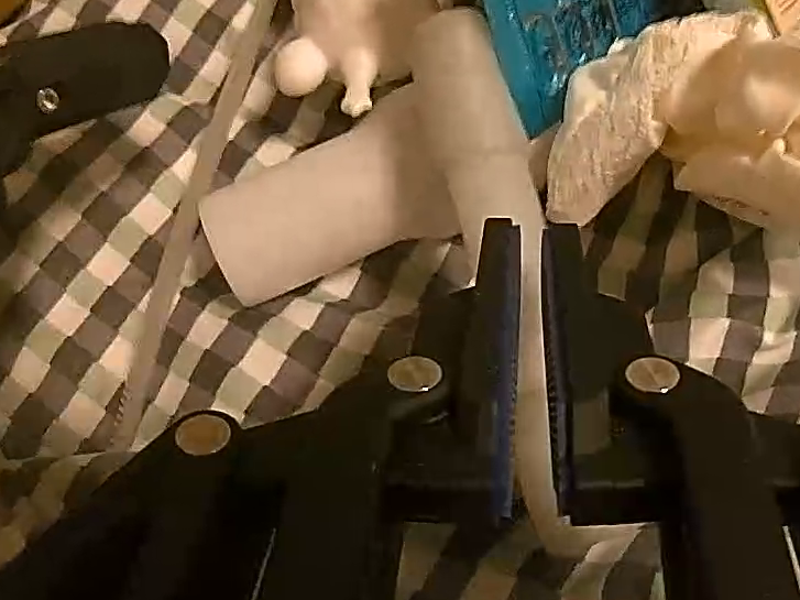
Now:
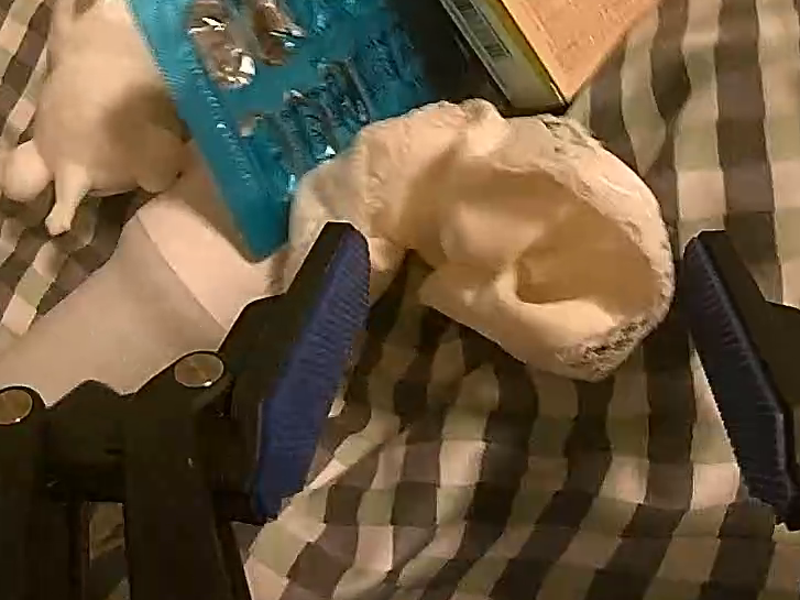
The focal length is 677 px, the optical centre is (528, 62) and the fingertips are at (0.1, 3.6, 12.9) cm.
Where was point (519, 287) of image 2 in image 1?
[788, 151]
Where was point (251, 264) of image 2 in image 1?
[529, 141]
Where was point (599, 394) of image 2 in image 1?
out of view
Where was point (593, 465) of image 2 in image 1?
out of view
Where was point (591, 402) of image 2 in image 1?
out of view
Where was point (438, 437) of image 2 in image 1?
[685, 316]
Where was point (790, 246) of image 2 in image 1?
out of view
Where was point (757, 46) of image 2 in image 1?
out of view
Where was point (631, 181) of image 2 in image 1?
out of view
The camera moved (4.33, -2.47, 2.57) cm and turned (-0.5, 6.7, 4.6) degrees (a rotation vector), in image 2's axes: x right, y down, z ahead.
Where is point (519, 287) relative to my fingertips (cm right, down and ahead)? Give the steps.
Same point in image 1: (788, 151)
Lens distortion: too large to triangulate
Depth by eye: about 11.5 cm
Right of the camera: about -0.2 cm
Down from the camera: about 4.0 cm
From the fingertips = (right, down, depth) - fingertips = (-0.2, 4.0, 11.5) - (0.1, 3.6, 12.9) = (-0.3, 0.4, -1.4) cm
Between the fingers? yes
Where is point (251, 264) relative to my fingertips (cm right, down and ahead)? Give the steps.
Same point in image 1: (529, 141)
Lens distortion: too large to triangulate
Depth by eye: about 14.2 cm
Right of the camera: about -6.4 cm
Down from the camera: about 4.7 cm
From the fingertips = (right, down, depth) - fingertips = (-6.4, 4.7, 14.2) - (0.1, 3.6, 12.9) = (-6.5, 1.1, 1.3) cm
Between the fingers? no
